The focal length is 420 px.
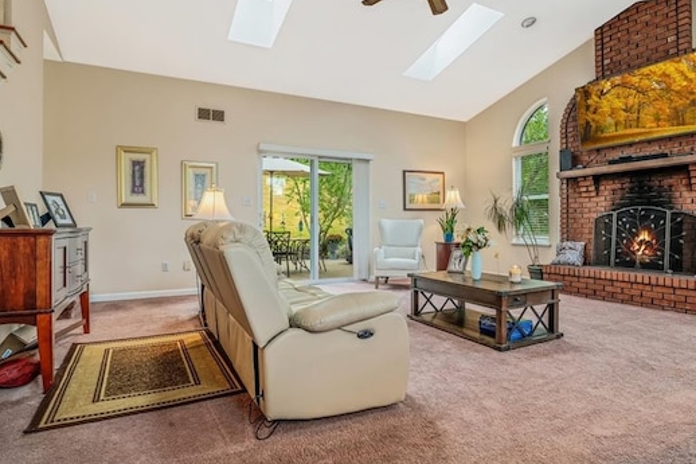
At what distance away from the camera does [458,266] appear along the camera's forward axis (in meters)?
4.05

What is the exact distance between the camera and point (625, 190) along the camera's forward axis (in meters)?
5.10

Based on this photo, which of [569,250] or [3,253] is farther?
[569,250]

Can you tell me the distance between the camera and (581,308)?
4412mm

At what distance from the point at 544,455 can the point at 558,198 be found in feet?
16.5

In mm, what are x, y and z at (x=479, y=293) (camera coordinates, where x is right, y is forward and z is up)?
(1020, 3207, -478)

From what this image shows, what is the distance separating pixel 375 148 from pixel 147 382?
198 inches

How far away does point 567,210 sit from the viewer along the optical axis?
18.9 feet

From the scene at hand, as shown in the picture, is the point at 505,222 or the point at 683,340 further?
the point at 505,222

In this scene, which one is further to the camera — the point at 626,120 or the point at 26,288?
the point at 626,120

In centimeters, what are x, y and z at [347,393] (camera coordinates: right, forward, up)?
(0, 201, -77)

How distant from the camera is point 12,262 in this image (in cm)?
227

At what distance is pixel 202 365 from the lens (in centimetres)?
281

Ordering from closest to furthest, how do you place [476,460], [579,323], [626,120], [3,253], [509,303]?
[476,460]
[3,253]
[509,303]
[579,323]
[626,120]

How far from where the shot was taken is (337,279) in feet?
21.6

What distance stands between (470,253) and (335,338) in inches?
81.7

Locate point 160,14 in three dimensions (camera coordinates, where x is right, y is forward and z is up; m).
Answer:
(-1.91, 4.31, 2.23)

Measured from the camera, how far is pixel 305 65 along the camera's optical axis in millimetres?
5387

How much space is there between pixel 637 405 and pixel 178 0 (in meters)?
4.92

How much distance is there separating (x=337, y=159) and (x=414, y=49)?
2.03 metres

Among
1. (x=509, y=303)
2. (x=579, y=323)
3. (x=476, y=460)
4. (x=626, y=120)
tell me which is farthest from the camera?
(x=626, y=120)

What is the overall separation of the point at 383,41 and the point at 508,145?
2837mm

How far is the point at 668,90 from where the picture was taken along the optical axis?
14.8ft
